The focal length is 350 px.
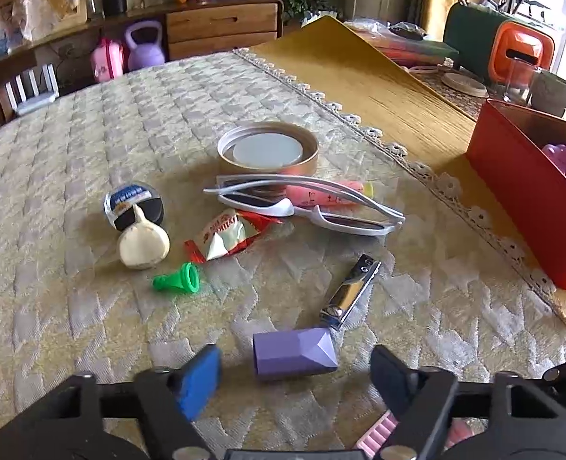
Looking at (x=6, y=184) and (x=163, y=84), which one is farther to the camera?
(x=163, y=84)

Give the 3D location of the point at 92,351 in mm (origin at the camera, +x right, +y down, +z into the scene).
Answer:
(-104, 63, 163)

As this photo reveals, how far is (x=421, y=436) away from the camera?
6.0 cm

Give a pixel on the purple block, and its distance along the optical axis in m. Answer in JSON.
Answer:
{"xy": [293, 353], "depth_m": 0.145}

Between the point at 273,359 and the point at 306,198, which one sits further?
the point at 306,198

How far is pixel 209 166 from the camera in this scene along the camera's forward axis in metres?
0.29

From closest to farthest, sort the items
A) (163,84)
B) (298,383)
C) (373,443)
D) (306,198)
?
(373,443), (298,383), (306,198), (163,84)

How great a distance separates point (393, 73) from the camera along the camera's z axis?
19.01 inches

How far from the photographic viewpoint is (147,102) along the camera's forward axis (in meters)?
0.40

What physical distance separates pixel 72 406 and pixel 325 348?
0.355 feet

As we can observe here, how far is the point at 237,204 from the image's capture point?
21.2 cm

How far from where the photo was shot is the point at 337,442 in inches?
5.25

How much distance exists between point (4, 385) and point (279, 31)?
1738 millimetres

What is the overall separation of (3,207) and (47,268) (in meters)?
0.13

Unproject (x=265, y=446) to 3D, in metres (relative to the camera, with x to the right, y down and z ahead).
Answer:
(-0.008, 0.092, 0.132)

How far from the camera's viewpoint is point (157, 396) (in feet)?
0.27

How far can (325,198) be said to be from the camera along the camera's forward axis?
242 millimetres

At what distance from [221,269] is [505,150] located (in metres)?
0.25
